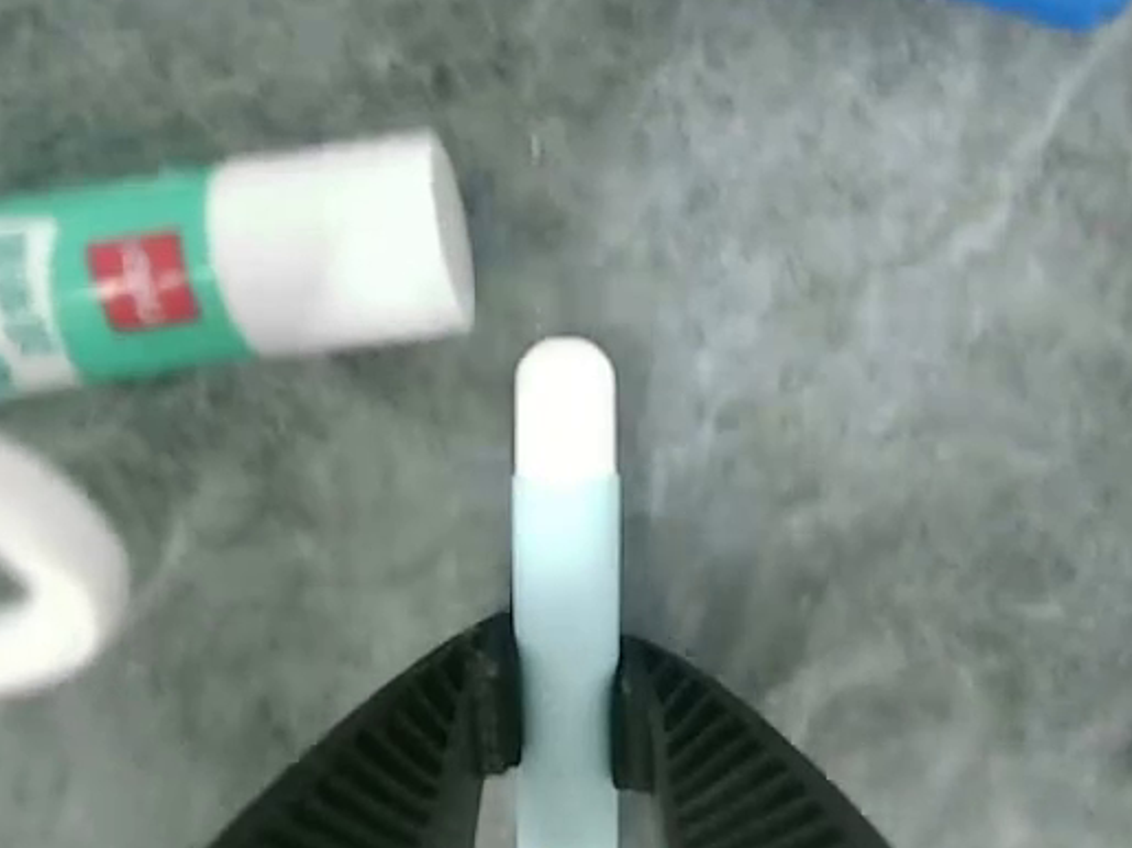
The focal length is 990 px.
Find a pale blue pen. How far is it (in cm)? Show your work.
Location: (566, 521)
Edges: (521, 680), (613, 681)
Span in pixels = √((613 − 521)² + (681 − 680)²) = 92 px
Physical span ≈ 1.1 cm
Distance from the camera = focal length × physical span ÷ span in pixels = 990 × 1.1 ÷ 92 = 11.8 cm
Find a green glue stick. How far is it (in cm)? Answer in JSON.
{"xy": [201, 269], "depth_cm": 9.8}
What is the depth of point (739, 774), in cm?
10.2
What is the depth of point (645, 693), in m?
0.113
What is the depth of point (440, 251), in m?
0.100
